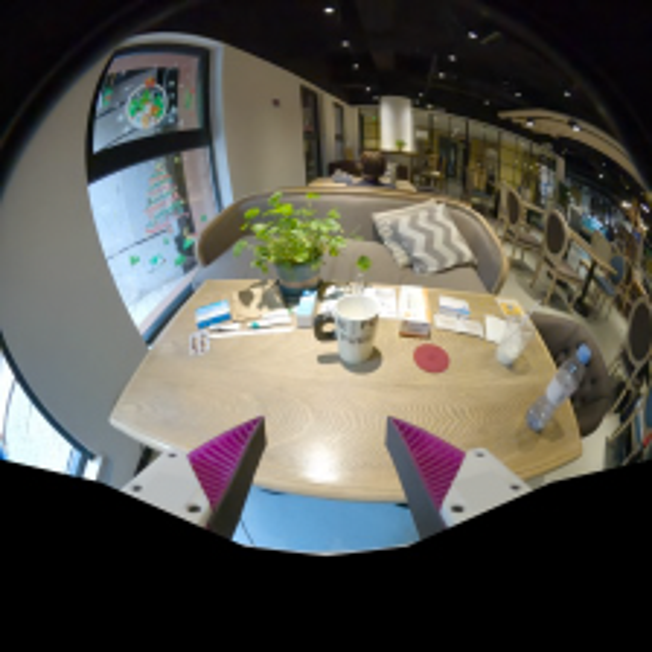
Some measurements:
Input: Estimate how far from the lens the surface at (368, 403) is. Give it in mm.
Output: I'd estimate 476 millimetres.
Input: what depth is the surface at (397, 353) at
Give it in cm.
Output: That's 57.3 centimetres.
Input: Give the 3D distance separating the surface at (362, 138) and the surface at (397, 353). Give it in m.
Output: The distance is about 6.576 metres.
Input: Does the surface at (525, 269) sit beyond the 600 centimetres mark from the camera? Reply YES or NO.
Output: NO.
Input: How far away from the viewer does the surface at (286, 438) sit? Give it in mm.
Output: Its depth is about 422 millimetres.
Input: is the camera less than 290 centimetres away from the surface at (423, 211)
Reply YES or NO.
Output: YES.
